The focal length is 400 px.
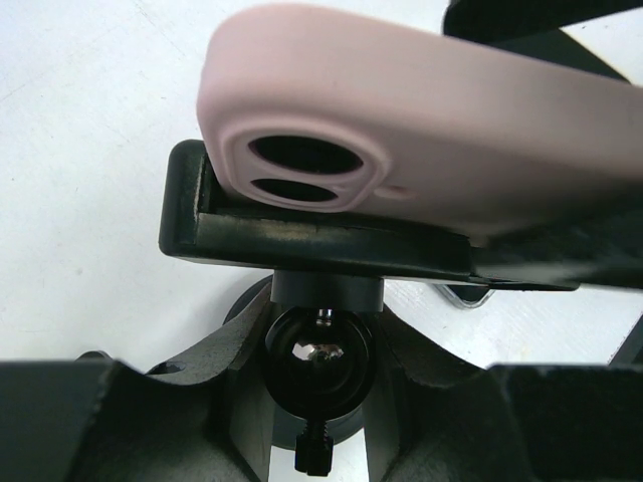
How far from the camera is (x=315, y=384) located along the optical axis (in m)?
0.091

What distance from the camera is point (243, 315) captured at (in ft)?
0.359

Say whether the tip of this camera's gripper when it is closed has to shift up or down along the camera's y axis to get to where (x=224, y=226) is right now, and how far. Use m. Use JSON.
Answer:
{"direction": "up", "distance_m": 0.021}

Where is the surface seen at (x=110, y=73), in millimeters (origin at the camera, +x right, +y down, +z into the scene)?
(-163, -132, 297)

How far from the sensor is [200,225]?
0.081 meters

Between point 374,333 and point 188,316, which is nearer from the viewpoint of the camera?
point 374,333

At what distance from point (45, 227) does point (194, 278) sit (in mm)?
106

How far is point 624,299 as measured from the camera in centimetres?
29.1

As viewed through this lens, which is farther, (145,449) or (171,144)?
(171,144)

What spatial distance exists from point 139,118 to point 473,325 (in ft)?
0.934

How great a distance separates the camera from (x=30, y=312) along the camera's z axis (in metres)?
0.248

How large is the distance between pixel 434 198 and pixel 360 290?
1.45 inches

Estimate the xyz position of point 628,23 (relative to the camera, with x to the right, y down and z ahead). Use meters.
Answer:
(0.285, -0.209, 0.366)

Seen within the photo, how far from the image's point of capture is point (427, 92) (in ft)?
0.146

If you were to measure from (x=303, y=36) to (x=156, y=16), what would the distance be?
0.344m

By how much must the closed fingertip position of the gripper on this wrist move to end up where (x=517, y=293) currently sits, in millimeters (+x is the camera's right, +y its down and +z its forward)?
(142, 16, 134)

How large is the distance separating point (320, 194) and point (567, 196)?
0.127 feet

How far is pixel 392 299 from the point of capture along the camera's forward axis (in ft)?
0.898

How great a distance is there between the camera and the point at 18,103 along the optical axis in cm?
28.3

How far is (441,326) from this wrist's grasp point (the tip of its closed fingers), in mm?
153

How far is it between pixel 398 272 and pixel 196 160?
0.048m

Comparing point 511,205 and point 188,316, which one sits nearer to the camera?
point 511,205

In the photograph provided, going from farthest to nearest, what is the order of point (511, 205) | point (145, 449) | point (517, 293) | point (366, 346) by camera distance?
point (517, 293), point (366, 346), point (511, 205), point (145, 449)

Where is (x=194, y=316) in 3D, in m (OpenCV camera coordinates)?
(-0.085, 0.045, 0.257)

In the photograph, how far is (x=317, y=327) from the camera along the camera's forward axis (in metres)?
0.096

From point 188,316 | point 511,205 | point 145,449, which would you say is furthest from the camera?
point 188,316

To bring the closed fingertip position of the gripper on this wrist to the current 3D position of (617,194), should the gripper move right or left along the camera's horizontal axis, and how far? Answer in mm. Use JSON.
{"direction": "right", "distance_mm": 45}
